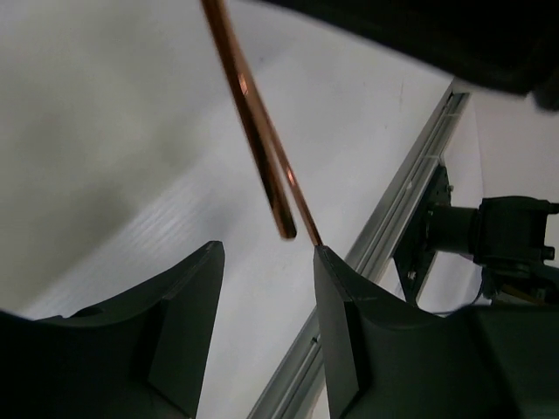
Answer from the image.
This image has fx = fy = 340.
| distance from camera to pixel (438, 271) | 21 in |
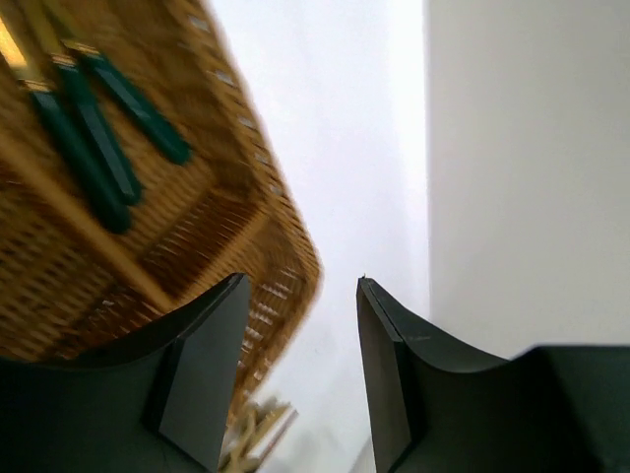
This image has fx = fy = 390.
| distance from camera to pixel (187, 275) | 9 in |
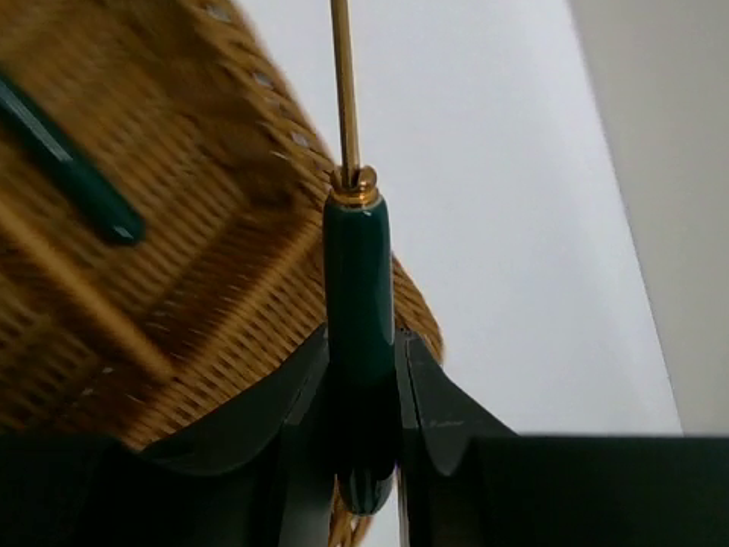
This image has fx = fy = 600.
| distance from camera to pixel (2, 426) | 9 in |
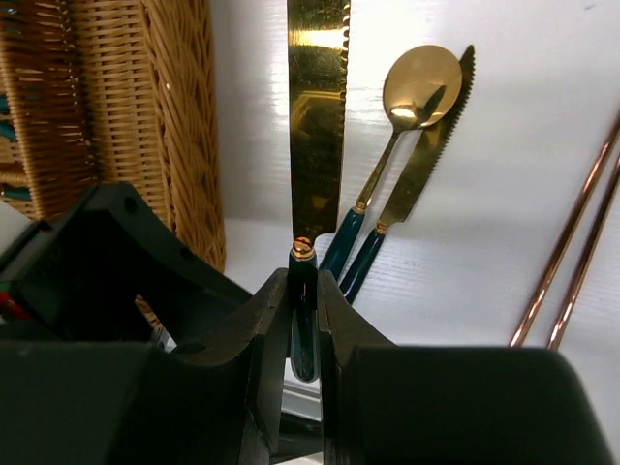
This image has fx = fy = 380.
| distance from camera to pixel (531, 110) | 8 in |
